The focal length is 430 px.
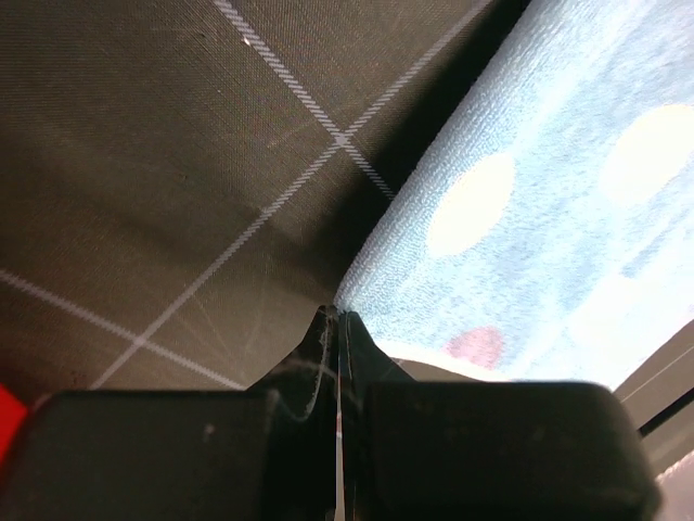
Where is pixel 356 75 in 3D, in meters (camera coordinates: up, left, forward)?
(0.059, -0.003, 0.133)

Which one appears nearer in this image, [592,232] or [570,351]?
[592,232]

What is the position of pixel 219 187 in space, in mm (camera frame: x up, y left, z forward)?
(24, 42, 138)

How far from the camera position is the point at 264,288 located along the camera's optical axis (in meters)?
0.165

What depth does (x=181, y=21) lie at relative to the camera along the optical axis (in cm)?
11.1

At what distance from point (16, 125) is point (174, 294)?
2.68 inches

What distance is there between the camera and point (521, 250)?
0.584 feet

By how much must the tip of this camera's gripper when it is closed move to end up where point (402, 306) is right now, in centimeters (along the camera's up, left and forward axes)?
(0.1, -2.4, 1.5)

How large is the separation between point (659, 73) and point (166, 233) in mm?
189

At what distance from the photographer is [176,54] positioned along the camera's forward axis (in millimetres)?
114

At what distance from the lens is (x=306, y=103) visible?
13.3 centimetres

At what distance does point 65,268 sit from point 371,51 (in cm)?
11.9

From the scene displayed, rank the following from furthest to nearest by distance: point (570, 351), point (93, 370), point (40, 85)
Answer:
point (570, 351), point (93, 370), point (40, 85)

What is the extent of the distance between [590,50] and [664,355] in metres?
0.274

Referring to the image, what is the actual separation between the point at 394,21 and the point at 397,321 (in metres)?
0.104

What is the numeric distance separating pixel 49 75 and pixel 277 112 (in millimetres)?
59

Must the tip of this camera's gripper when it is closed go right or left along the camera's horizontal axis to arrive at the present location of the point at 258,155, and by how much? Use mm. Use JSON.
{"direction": "left", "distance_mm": 25}

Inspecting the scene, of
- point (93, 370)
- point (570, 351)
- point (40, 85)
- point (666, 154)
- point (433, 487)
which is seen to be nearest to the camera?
point (433, 487)

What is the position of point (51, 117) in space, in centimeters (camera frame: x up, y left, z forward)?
(3.9, 8.0, 11.3)

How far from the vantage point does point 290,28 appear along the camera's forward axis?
0.395ft

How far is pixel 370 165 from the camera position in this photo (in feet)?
0.497

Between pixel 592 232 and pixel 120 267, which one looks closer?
pixel 120 267

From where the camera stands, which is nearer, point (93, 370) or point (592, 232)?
point (93, 370)

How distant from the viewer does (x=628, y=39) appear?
0.480ft

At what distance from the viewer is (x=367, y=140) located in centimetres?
14.6

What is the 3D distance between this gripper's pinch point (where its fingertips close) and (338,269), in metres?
0.027

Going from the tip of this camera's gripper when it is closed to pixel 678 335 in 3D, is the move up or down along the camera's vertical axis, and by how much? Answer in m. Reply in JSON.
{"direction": "down", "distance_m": 0.035}
